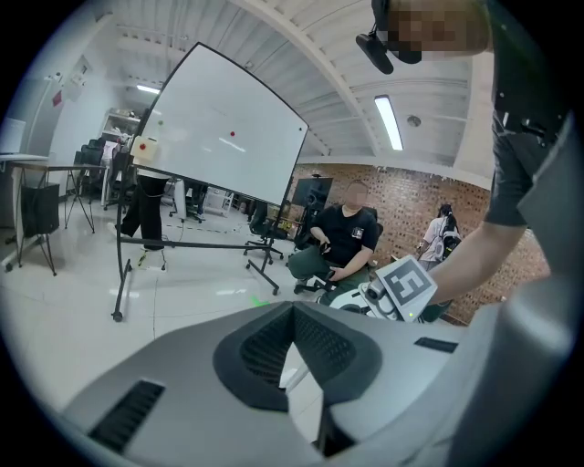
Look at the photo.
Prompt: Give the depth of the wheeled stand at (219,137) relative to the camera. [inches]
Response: Estimated at 36.2 inches.

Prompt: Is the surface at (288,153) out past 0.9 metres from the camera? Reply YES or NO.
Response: YES

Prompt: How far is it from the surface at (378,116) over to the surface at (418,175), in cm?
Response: Straight line: 189.2 centimetres.

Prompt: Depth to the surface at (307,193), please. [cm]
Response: Somewhere near 409.0 centimetres.

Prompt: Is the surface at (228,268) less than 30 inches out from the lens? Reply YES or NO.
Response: NO

